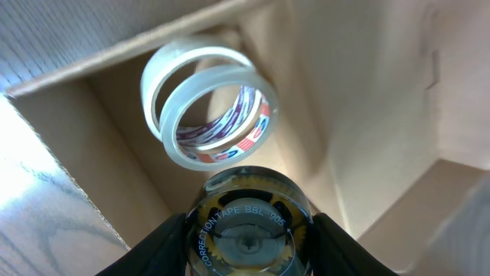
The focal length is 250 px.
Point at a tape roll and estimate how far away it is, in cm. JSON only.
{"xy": [220, 76], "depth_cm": 16.5}
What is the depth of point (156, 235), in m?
0.068
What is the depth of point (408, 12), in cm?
16.9
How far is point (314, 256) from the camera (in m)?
0.062
